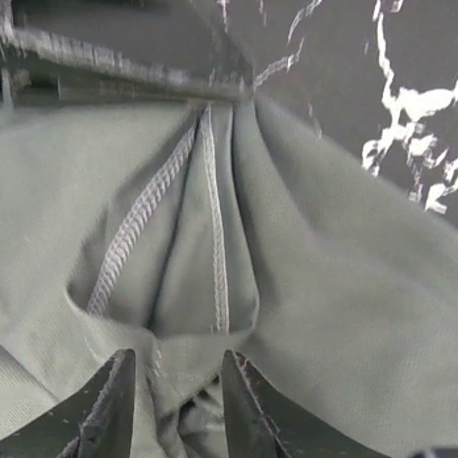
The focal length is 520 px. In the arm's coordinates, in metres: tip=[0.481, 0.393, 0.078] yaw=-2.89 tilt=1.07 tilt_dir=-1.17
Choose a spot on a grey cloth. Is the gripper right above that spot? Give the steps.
Grey cloth: pixel (182, 234)
Spot straight below the gripper: (210, 368)
Gap right in the picture ≈ -0.013 m
Gap up in the picture ≈ 0.056 m
Picture right, in the arm's axes = (cos(yaw), sin(yaw)) = (cos(-2.89), sin(-2.89)) = (-0.969, -0.249)
Picture up, in the arm's axes = (-sin(yaw), cos(yaw)) = (0.249, -0.969)
Move = gap right × picture right + gap up × picture up = -0.013 × (-0.969, -0.249) + 0.056 × (0.249, -0.969) = (0.027, -0.051) m
Goal = tip + move = (0.481, 0.393) + (0.027, -0.051) = (0.508, 0.342) m
Length of the move = √(0.027² + (-0.051)²) = 0.058 m
Lined up (within 0.02 m)? 0.058 ≥ 0.02, so no
